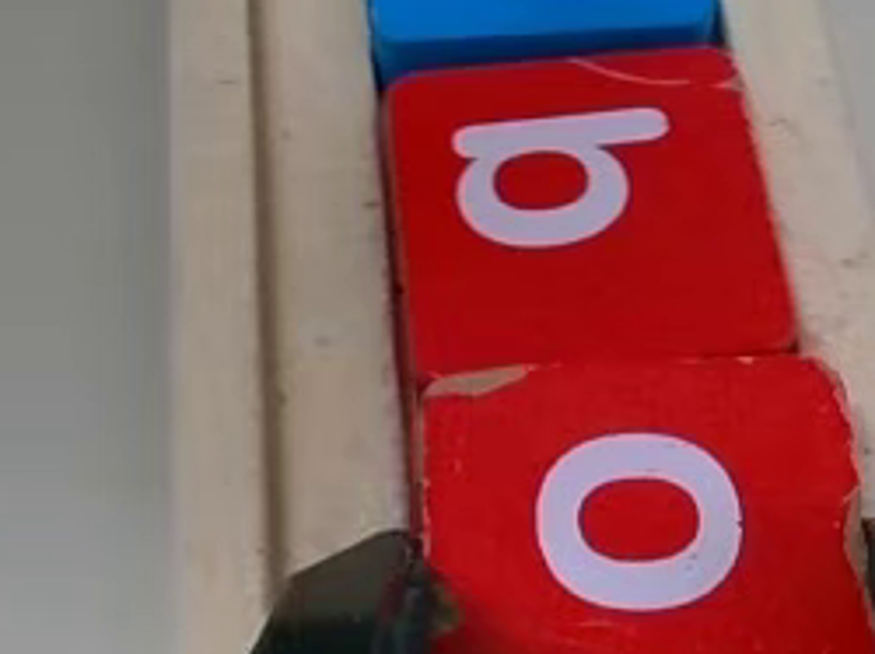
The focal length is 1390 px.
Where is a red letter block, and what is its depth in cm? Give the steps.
Position in the image: (642, 522)
Opposite edges: (451, 594), (857, 575)
Size in pixels = √((857 − 451)² + (594 − 575)²) = 406 px
Real size ≈ 2.7 cm
Distance = focal length × real size / size in pixels = 1390 × 2.7 / 406 = 9.2 cm
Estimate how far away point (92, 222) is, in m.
0.124
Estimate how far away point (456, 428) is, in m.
0.096
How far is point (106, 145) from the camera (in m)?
0.128
